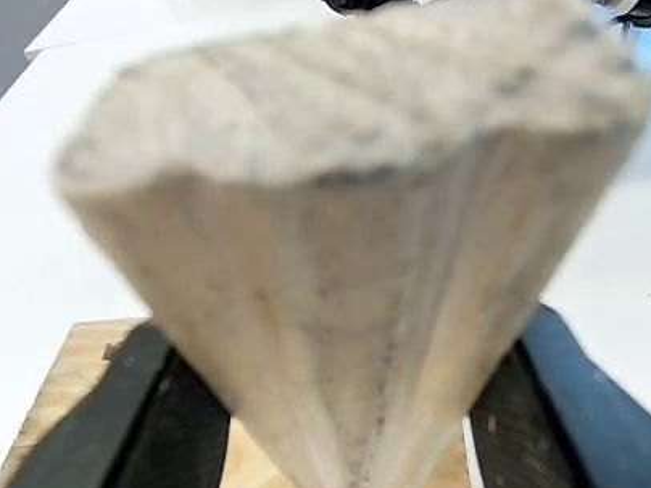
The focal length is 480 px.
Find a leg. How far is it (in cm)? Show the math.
Position in the image: (360, 268)
Edge pixels: (184, 355), (592, 11)
Apparent size = sqrt((592 - 184)^2 + (355 - 11)^2) = 534 px
Actual size ≈ 6.0 cm
Depth = focal length * actual size / apparent size = 480 * 6.0 / 534 = 5.4 cm
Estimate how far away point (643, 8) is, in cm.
31.7
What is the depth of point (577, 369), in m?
0.06
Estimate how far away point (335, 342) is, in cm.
5.9
